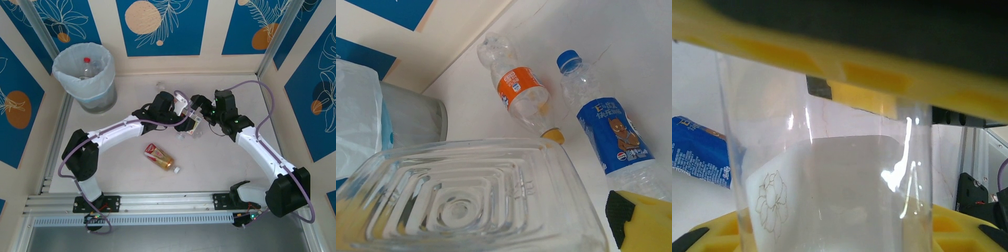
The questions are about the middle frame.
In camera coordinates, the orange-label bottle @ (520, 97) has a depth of 0.30 m.
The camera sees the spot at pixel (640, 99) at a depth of 0.25 m.
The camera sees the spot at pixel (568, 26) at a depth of 0.34 m.
